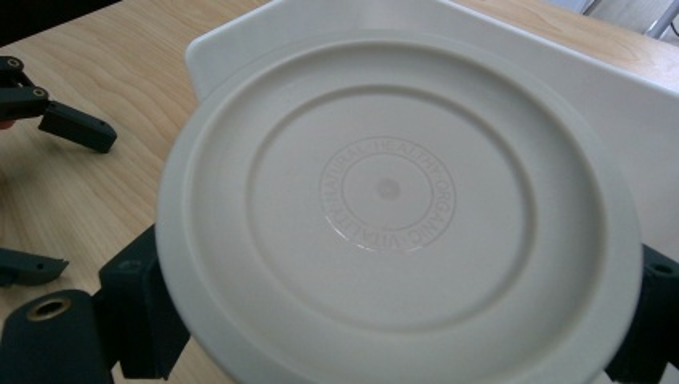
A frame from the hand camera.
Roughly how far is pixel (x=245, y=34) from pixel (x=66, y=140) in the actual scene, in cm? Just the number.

17.8

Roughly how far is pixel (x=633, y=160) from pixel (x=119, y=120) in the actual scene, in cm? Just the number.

33.3

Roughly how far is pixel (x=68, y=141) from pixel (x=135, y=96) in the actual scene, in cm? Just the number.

6.0

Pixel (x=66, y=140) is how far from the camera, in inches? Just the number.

10.1

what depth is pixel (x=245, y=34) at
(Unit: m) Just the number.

0.181

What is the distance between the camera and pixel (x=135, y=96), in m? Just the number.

0.286

